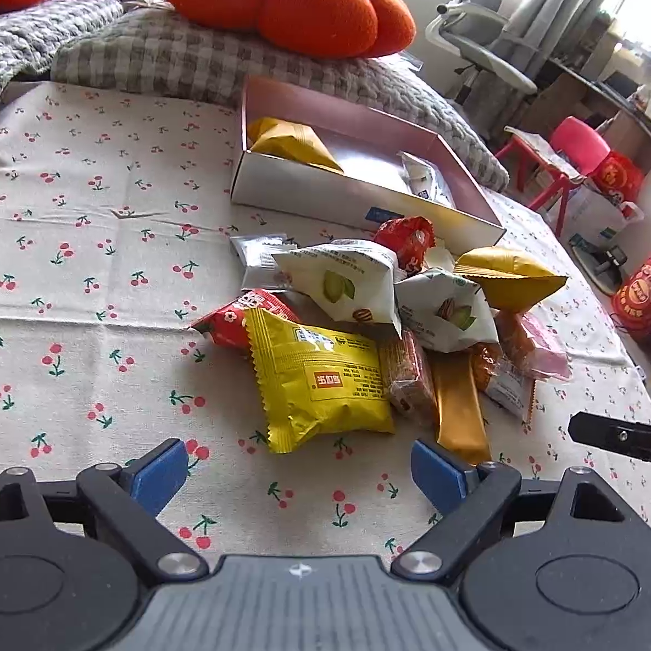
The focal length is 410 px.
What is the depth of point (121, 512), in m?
0.07
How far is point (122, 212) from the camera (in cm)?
25.9
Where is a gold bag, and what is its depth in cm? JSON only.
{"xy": [511, 278], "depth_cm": 23.0}
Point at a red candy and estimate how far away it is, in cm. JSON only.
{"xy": [406, 239], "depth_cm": 25.9}
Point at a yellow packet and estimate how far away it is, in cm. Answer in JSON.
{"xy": [321, 380], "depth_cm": 18.1}
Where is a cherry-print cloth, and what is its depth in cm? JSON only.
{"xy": [27, 282], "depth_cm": 20.2}
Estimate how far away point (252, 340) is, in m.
0.18
